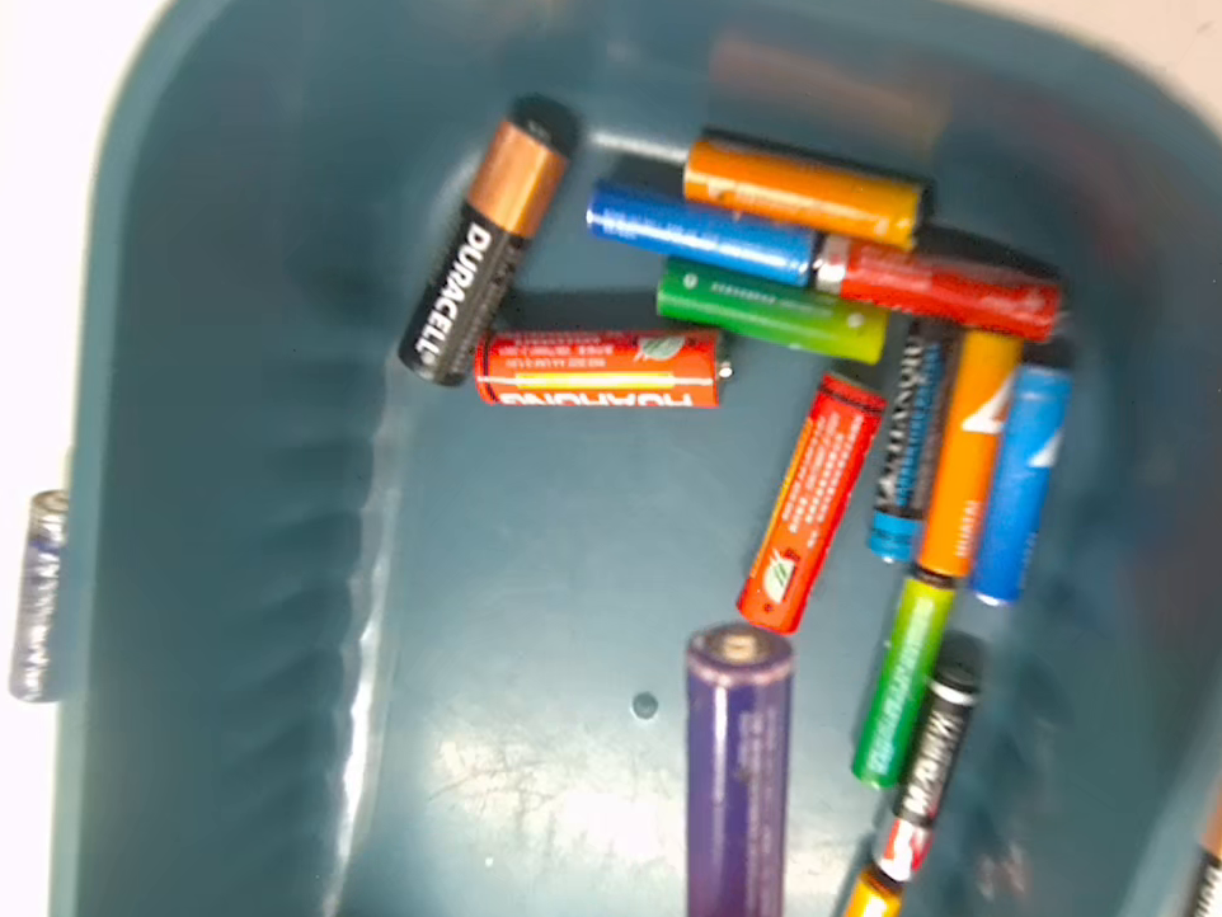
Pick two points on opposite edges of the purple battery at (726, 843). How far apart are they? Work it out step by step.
Actual size ≈ 1.0 cm
Endpoints: (687, 843), (786, 844)
Size in the image = sqrt((786 - 687)^2 + (844 - 843)^2) = 99 px
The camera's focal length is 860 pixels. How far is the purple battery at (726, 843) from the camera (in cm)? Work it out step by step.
Depth = focal length * actual size / size in the image = 860 * 1.0 / 99 = 8.7 cm
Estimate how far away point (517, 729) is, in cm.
19.1
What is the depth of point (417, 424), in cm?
17.8
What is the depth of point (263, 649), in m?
0.172
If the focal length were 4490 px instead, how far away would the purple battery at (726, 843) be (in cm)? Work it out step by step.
Depth = focal length * actual size / size in the image = 4490 * 1.0 / 99 = 45.4 cm
